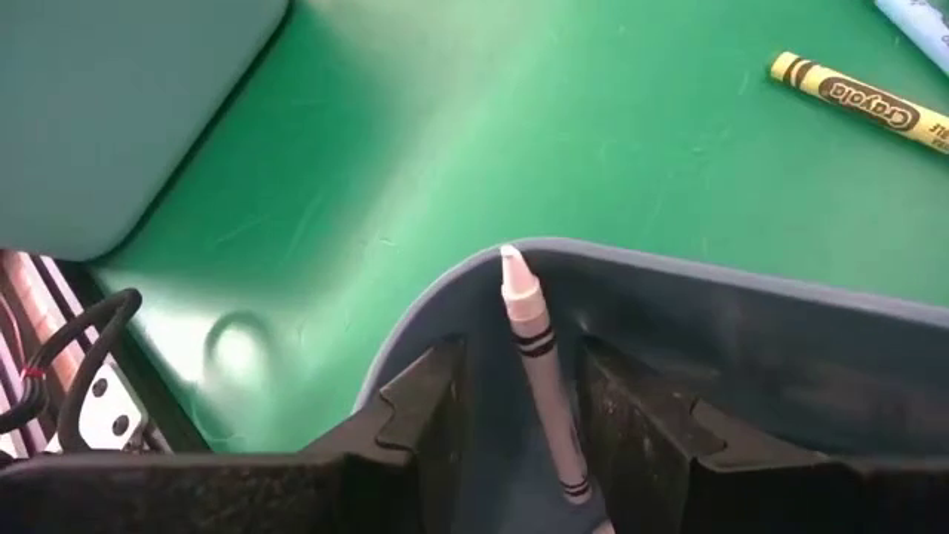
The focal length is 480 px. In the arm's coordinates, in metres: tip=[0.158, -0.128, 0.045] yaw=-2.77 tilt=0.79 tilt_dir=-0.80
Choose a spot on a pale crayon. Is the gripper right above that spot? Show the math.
Pale crayon: pixel (530, 349)
Where the gripper would land: (523, 355)
Offset right in the picture ≈ 0.004 m
Offset up in the picture ≈ -0.001 m
Picture right, in the arm's axes = (cos(yaw), sin(yaw)) = (cos(-2.77), sin(-2.77)) = (-0.932, -0.363)
Picture up, in the arm's axes = (-sin(yaw), cos(yaw)) = (0.363, -0.932)
Move = offset right × picture right + offset up × picture up = 0.004 × (-0.932, -0.363) + (-0.001) × (0.363, -0.932) = (-0.004, -0.001) m
New position = tip + move = (0.158, -0.128) + (-0.004, -0.001) = (0.154, -0.129) m
Distance to move = √((-0.004)² + (-0.001)²) = 0.004 m
Lined up (within 0.02 m)? 0.004 < 0.02, so yes
